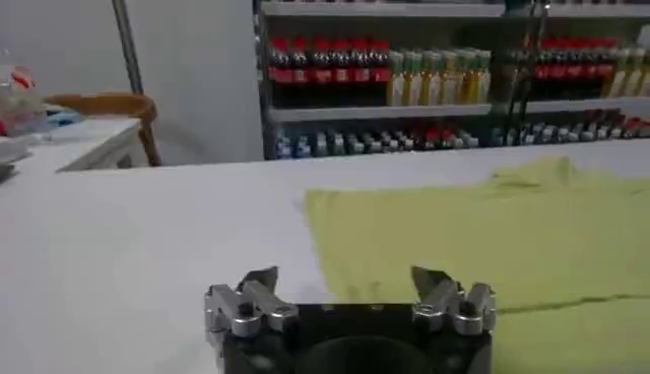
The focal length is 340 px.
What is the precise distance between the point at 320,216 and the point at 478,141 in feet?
4.27

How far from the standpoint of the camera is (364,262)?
1.033 feet

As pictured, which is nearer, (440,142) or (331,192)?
(331,192)

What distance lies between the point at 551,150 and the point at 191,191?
2.041ft

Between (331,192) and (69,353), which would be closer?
(69,353)

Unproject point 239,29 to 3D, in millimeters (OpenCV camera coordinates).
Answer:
(-418, -775, 1605)

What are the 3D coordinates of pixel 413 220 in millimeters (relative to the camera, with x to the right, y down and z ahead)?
(101, 33, 387)

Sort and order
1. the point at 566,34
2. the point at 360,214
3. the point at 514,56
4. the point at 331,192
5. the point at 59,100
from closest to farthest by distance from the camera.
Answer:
1. the point at 360,214
2. the point at 331,192
3. the point at 514,56
4. the point at 59,100
5. the point at 566,34

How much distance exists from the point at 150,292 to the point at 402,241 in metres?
0.24

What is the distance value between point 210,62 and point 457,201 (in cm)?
157.4

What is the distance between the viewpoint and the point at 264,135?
3.851ft

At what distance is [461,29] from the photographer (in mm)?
1542

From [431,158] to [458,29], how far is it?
1273mm

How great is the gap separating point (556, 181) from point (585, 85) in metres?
1.30

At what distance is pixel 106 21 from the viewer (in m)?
1.54

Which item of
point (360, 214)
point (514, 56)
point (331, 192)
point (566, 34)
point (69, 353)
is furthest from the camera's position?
point (566, 34)

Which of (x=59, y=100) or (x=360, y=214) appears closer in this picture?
(x=360, y=214)

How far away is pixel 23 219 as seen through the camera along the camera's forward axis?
1.286 ft

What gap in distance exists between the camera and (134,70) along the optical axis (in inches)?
63.94

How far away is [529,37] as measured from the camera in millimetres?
1173

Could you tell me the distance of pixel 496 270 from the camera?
0.30 m

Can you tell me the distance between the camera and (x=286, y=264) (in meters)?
0.31

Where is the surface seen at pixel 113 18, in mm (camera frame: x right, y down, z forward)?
(-985, -797, 1537)
